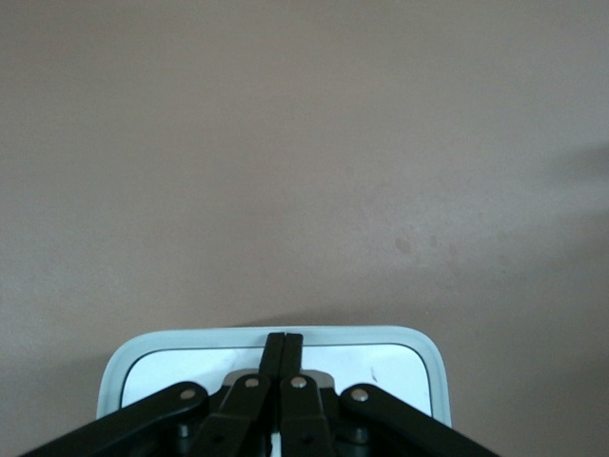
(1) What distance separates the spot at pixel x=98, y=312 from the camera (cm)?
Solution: 25.5 centimeters or so.
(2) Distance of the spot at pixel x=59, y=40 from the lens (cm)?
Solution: Its depth is about 28.3 centimeters.
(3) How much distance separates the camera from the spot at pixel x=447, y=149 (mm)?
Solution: 311 millimeters, roughly.
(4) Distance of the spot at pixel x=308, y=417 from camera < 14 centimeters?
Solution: yes
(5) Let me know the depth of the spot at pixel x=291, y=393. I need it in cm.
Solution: The camera is 11.2 centimeters from the spot at pixel x=291, y=393.
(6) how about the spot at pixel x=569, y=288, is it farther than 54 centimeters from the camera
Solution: no
